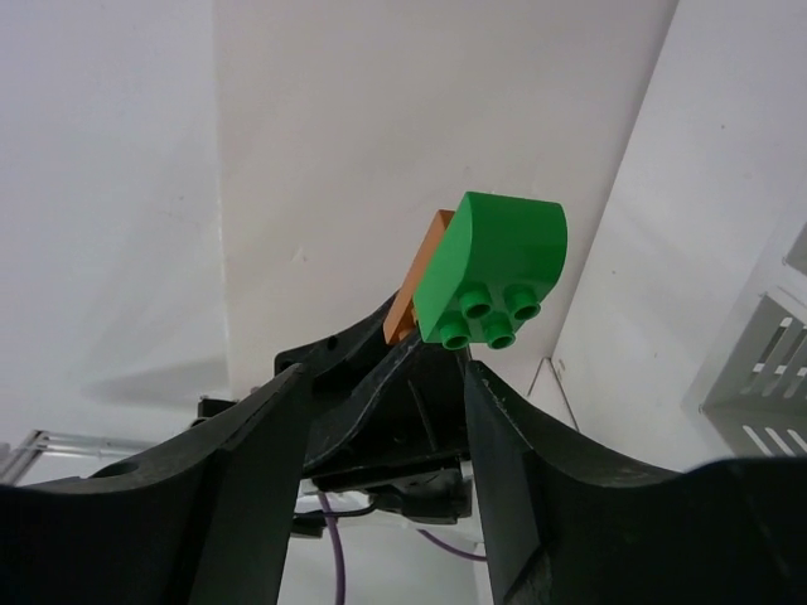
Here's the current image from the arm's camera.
How much left-right adjustment before the fingers are lined up with the green lego at (499, 255)? (Unit: metres) Number only. Use signs: + is right.
=> 0.031
The green lego at (499, 255) — depth? (Unit: metres) Number only.
=> 0.134
